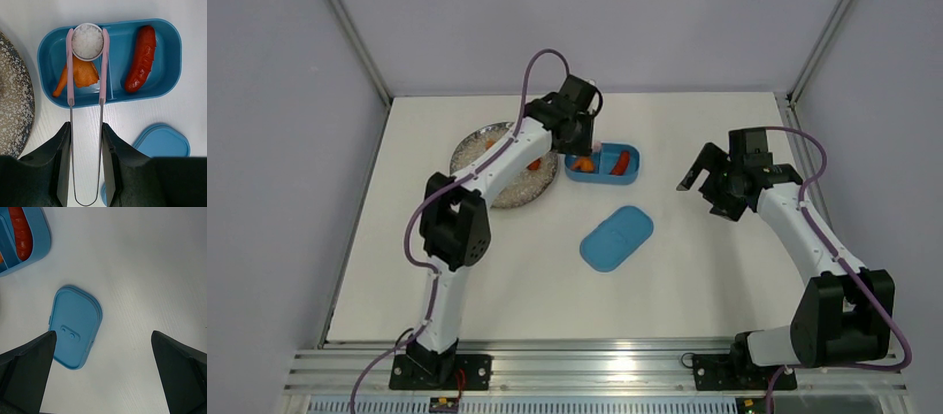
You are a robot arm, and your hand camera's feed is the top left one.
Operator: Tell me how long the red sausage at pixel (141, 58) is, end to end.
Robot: ~3.7 in
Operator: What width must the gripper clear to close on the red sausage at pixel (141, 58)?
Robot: ~1.1 in
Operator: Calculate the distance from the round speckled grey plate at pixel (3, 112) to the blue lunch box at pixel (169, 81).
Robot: ~9.8 in
